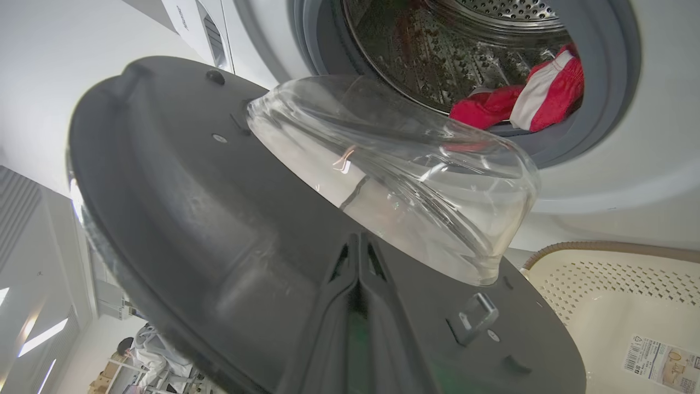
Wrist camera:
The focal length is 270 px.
In terms of distance from the camera, does the point at 550,177 exceed the point at 572,226? Yes or no? -> No.
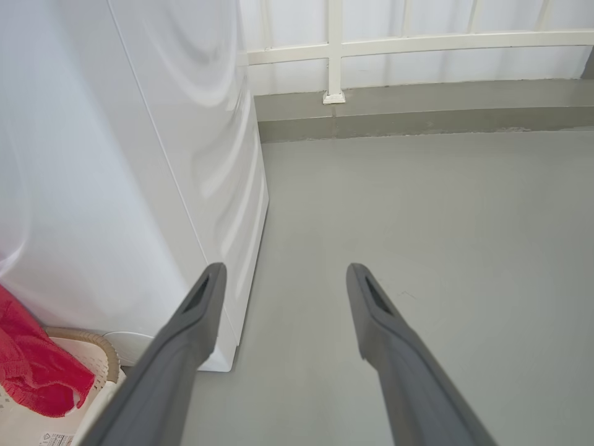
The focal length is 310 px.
In terms of distance from the camera, does the point at 263,283 exceed the point at 407,73? Yes or no? -> No.
